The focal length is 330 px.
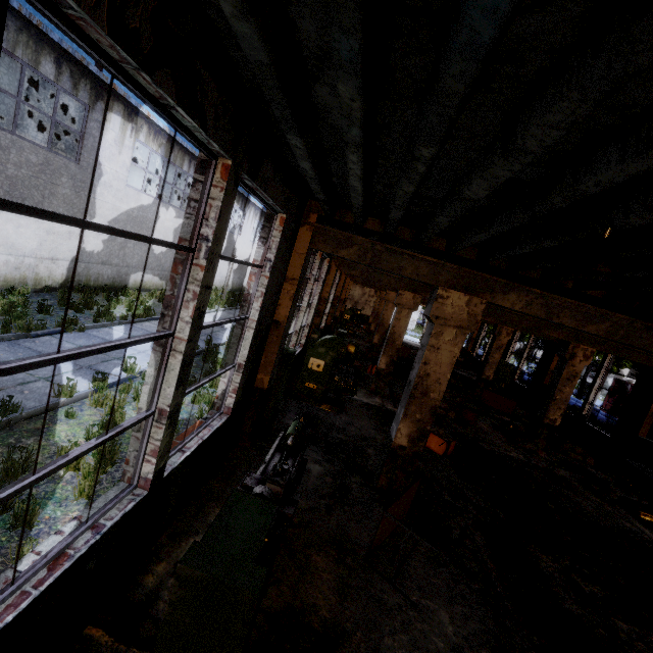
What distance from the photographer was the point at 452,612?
4078 millimetres

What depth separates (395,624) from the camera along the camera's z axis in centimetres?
370

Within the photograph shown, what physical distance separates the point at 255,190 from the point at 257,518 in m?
3.23

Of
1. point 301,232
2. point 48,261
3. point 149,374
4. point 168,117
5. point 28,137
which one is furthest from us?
point 28,137

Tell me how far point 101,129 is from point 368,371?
14.5 meters

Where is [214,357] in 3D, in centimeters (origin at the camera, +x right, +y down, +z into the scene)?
(-345, 96, 1009)

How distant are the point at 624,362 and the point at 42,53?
30107 mm

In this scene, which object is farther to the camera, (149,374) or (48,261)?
(48,261)

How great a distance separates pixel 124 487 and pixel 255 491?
4.40 ft

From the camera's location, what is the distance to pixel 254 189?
3617 millimetres

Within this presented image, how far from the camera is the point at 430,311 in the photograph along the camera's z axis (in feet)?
18.5

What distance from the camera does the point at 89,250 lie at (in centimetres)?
1366

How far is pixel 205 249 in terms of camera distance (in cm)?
285

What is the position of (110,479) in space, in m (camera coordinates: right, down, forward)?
(-3.06, 2.16, 4.62)

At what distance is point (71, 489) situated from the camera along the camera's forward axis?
4.27 meters

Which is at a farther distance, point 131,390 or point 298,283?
point 131,390

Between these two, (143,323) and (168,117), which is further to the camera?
(143,323)

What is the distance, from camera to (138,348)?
9703mm

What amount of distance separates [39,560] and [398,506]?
418 centimetres

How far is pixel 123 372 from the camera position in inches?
305

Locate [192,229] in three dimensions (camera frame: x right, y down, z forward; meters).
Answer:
(-1.15, -0.84, 2.81)

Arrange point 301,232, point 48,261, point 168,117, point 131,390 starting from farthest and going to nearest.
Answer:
point 48,261, point 131,390, point 301,232, point 168,117

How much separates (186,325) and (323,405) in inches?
267
